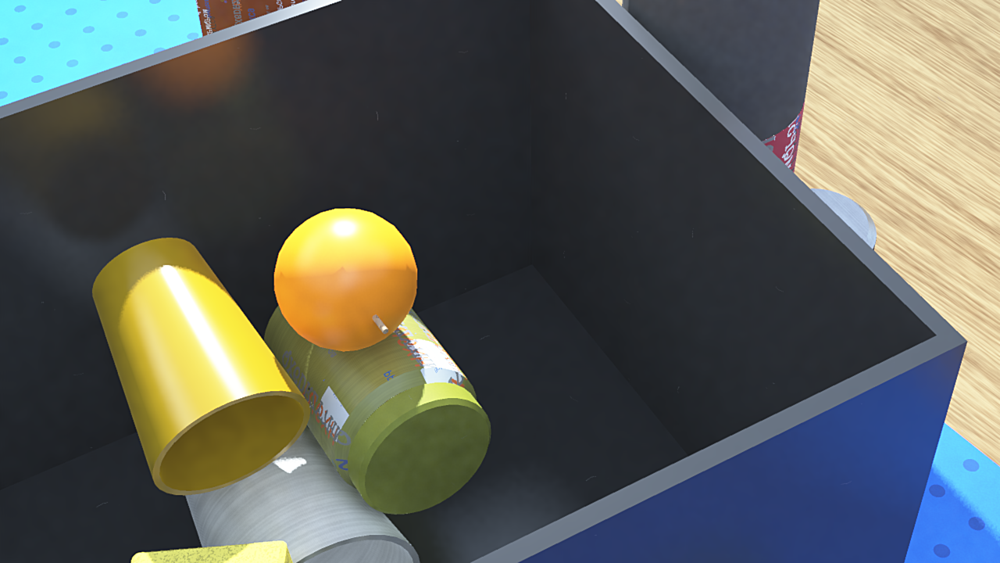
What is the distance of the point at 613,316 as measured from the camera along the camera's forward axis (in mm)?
821

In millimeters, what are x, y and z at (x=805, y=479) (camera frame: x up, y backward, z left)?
(-70, -569, -108)

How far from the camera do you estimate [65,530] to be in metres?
0.780

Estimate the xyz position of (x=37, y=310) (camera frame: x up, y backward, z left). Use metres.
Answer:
(-0.013, -0.734, 0.211)

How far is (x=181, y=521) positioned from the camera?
78.2cm

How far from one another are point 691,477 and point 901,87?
188.6 centimetres

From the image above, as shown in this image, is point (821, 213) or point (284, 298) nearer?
point (821, 213)

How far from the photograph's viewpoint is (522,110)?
812 mm

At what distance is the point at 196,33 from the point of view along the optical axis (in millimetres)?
1052

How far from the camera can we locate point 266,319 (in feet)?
2.675

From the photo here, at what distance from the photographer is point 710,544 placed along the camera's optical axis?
0.564m

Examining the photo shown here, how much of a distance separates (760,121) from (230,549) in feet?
0.982

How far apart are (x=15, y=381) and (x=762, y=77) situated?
372 mm

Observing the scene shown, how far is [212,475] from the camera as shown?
0.695 metres

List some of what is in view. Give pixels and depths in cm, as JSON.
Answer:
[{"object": "cup", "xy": [194, 370], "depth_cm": 65.1}]

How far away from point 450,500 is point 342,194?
0.520 ft

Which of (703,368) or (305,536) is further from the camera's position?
(703,368)

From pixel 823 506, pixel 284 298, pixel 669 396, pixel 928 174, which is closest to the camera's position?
pixel 823 506
